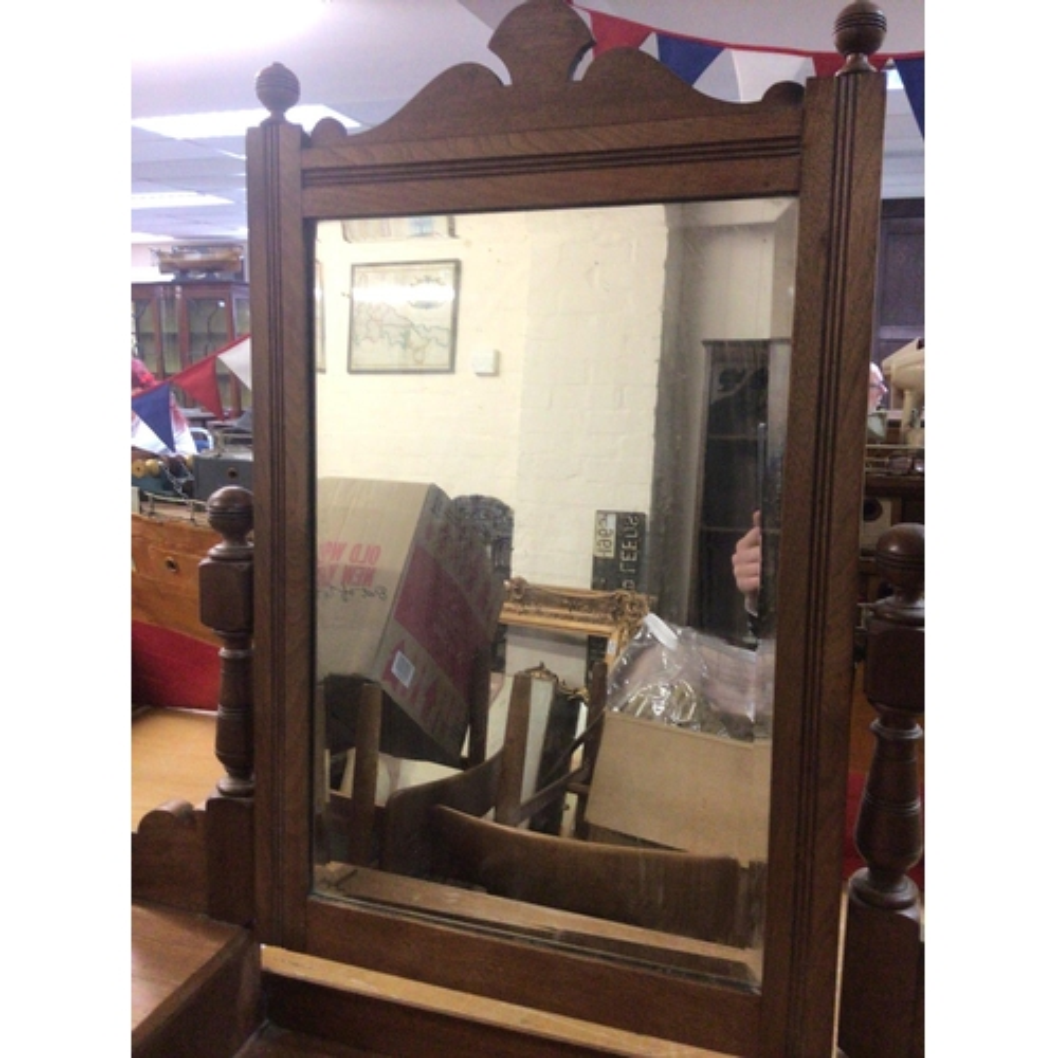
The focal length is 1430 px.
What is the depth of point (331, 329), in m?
1.09
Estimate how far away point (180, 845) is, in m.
1.17
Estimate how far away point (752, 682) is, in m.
1.03
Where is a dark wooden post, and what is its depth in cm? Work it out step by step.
Location: (233, 705)
Endpoints: (229, 485), (233, 921)
Size in the image = √((233 - 229)² + (921 - 485)²) = 436 px
Physical size ≈ 34.9 cm
Distance from the camera = focal length × physical size / size in the image = 1430 × 34.9 / 436 = 114.5 cm
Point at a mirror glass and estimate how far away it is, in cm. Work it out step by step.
Location: (555, 561)
Endpoints: (549, 212), (555, 942)
Size in the image = √((555 - 549)² + (942 - 212)²) = 730 px
Physical size ≈ 55.1 cm
Distance from the camera = focal length × physical size / size in the image = 1430 × 55.1 / 730 = 107.9 cm
